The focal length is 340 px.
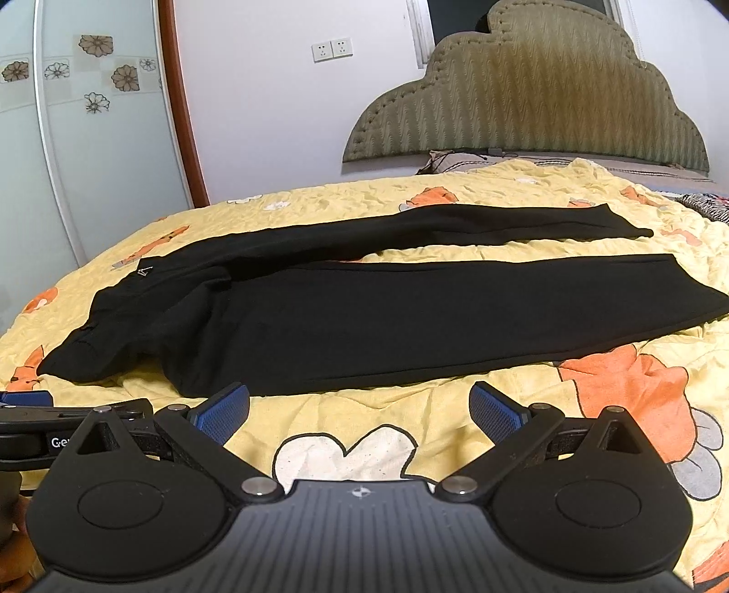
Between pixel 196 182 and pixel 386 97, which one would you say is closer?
pixel 386 97

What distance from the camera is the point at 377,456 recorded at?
0.18 meters

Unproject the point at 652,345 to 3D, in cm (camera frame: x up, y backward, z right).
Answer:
(-3.0, -20.1, 23.5)

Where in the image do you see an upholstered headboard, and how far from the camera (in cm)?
(524, 105), 115.9 cm

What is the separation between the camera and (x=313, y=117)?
1332mm

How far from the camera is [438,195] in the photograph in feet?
2.04

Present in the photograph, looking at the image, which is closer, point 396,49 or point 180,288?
point 180,288

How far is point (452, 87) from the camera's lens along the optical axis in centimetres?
117.4

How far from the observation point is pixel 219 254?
39.1cm

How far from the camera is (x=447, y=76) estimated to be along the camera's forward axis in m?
1.15

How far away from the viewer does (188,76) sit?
1.22 meters

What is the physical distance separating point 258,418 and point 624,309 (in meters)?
0.31

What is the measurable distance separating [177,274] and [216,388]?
0.710 feet

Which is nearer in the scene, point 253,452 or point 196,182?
point 253,452

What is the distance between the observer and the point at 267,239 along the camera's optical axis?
411 mm

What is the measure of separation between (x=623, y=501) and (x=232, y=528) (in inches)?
2.75

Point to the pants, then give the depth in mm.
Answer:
[410,315], 278 mm

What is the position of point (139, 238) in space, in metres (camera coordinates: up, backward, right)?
(0.183, -0.736, -0.581)

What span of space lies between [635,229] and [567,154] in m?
1.15
